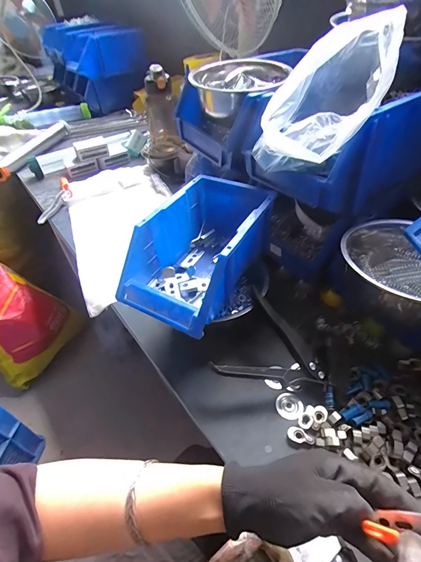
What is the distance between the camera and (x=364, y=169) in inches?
17.42

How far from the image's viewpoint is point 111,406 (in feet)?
4.092

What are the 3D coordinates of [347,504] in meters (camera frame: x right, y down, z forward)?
(0.105, 0.171, 0.239)

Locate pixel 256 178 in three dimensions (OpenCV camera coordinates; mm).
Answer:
(83, -186, 566)

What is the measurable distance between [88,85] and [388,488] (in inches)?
65.93

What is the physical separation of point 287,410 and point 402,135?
1.415 ft

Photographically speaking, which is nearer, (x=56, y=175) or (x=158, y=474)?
(x=158, y=474)

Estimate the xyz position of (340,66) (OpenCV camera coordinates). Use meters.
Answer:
(0.179, -0.295, 0.430)

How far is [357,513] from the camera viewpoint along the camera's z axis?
243 mm

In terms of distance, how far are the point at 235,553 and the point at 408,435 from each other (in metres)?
0.242

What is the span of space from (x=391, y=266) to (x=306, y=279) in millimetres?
139

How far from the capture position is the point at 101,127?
1304 mm

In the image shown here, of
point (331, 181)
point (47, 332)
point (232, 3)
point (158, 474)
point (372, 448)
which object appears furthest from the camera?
point (47, 332)

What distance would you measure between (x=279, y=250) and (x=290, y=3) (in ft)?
2.007

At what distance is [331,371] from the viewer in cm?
42.9

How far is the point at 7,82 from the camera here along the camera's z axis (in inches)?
59.63

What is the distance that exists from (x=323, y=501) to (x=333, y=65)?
0.506 meters

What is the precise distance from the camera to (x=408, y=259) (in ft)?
1.566

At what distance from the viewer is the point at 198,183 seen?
547mm

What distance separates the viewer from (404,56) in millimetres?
469

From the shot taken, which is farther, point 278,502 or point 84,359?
point 84,359

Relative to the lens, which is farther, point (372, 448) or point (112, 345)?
point (112, 345)

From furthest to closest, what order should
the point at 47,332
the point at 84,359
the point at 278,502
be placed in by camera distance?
the point at 84,359, the point at 47,332, the point at 278,502
